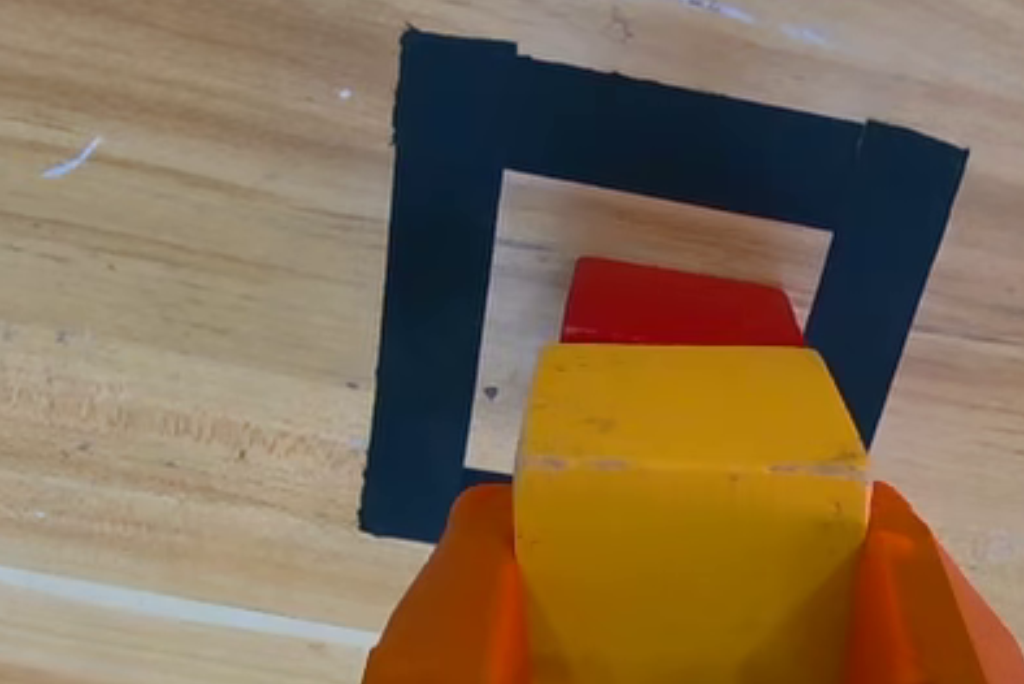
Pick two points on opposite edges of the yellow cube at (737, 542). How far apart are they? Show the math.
Physical size ≈ 4.1 cm
Endpoints: (517, 539), (858, 544)
Apparent size = √((858 - 517)² + (544 - 539)²) = 341 px
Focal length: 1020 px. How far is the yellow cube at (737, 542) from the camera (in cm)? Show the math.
Distance from the camera = focal length · physical size / apparent size = 1020 · 4.1 / 341 = 12.3 cm
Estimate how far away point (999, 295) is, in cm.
19.5
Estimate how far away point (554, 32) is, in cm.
17.6
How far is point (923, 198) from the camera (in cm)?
18.7
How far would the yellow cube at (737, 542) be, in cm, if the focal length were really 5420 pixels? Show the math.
Distance from the camera = focal length · physical size / apparent size = 5420 · 4.1 / 341 = 65.2 cm
